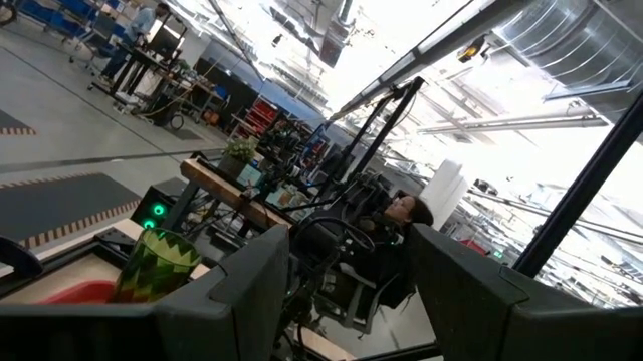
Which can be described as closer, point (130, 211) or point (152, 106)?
point (130, 211)

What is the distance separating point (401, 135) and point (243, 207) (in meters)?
4.36

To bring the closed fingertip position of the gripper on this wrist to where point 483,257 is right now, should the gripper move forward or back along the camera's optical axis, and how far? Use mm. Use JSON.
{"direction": "back", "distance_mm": 29}

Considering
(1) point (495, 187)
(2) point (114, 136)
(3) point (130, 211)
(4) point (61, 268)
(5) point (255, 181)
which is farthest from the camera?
(1) point (495, 187)

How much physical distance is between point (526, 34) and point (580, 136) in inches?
74.08

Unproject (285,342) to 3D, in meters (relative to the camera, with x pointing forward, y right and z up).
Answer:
(0.688, -0.080, -0.339)

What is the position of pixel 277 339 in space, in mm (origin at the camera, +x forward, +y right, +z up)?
(665, -94, -322)

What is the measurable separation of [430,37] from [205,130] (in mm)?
4432

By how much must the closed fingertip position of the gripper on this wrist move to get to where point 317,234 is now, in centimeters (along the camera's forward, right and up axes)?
(39.0, -1.9, -6.0)

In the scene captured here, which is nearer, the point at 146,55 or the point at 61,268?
the point at 61,268

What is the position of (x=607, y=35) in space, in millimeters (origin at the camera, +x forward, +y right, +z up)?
(1964, 1729, 900)

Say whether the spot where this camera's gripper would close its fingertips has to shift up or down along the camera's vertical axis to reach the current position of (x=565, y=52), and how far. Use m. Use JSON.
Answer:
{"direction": "up", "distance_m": 0.912}

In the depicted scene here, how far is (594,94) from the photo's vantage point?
231.4 centimetres

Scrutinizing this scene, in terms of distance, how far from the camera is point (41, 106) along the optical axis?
335.1cm

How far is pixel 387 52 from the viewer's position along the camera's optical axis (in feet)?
14.47

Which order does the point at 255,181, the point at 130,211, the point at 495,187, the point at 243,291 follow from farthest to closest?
the point at 495,187, the point at 130,211, the point at 255,181, the point at 243,291

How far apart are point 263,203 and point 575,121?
3.02m

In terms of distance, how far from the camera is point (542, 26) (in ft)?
7.04

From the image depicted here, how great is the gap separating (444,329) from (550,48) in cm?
282.8

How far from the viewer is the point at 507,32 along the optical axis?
2341 mm

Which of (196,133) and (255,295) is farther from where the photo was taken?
(196,133)

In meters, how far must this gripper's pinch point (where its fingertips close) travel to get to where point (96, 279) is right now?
0.61

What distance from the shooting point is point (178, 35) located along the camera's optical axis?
5.29m

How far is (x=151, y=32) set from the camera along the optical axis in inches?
201.45

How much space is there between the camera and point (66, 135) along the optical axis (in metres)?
3.09

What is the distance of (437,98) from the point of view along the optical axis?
16.123 feet

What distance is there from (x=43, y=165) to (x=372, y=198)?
110.90 inches
